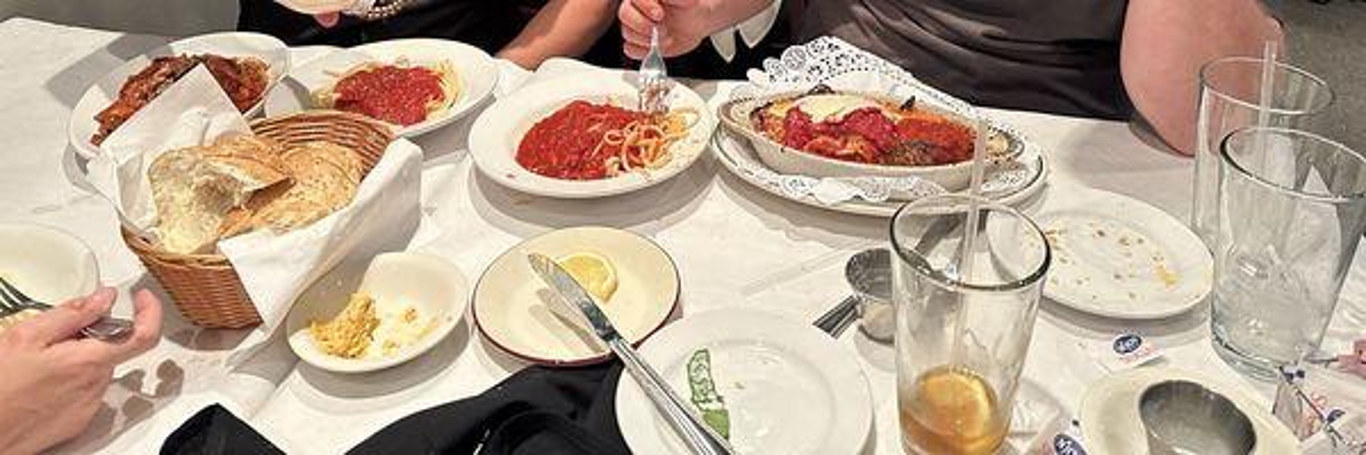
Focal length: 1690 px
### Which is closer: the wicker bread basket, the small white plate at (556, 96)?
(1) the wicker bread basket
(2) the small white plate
(1) the wicker bread basket

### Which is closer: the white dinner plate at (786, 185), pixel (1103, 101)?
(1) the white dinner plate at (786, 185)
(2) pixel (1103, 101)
(1) the white dinner plate at (786, 185)

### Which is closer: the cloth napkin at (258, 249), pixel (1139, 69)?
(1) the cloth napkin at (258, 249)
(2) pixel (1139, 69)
(1) the cloth napkin at (258, 249)

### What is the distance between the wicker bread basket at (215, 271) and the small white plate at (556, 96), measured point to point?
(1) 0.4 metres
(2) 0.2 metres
(1) 0.4 metres

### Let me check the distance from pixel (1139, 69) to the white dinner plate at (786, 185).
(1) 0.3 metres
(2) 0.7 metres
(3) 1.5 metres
(1) 0.3 metres

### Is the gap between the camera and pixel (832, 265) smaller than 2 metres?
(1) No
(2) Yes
(2) Yes

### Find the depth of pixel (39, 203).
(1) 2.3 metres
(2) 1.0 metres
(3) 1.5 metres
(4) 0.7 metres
(3) 1.5 metres

